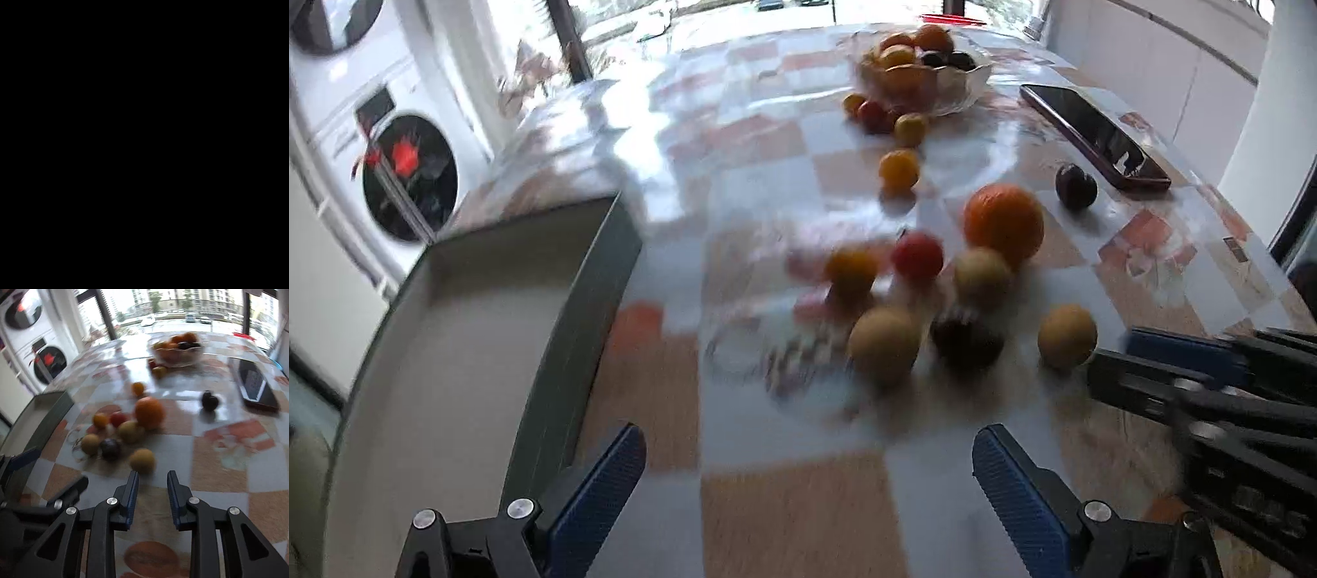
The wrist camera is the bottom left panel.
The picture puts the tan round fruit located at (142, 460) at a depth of 12.8 cm.
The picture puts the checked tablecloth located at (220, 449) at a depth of 13.4 cm.
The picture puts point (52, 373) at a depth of 118.3 cm.
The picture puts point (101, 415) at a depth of 18.6 cm.
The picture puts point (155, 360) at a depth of 25.1 cm.
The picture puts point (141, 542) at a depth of 9.8 cm.
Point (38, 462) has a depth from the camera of 19.0 cm.
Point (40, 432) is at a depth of 19.6 cm.
